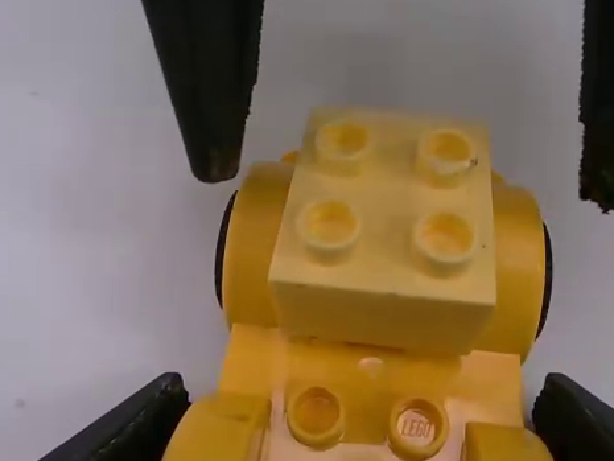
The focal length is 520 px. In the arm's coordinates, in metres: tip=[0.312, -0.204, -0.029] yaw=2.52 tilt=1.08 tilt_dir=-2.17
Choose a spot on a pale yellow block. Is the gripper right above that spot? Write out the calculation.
Pale yellow block: pixel (382, 238)
Where the gripper would land: (359, 403)
Error right in the image: about 0.005 m
Error up in the image: about 0.014 m
Image right, in the arm's axes = (cos(yaw), sin(yaw)) = (cos(2.52), sin(2.52)) = (-0.813, 0.582)
Image up, in the arm's axes = (-sin(yaw), cos(yaw)) = (-0.582, -0.813)
Move = error right * image right + error up * image up = 0.005 * (-0.813, 0.582) + 0.014 * (-0.582, -0.813) = (-0.012, -0.008) m
New position = tip + move = (0.312, -0.204) + (-0.012, -0.008) = (0.300, -0.212) m
Length of the move = sqrt((-0.012)^2 + (-0.008)^2) = 0.014 m
Lined up (within 0.02 m)? 0.014 < 0.02, so yes
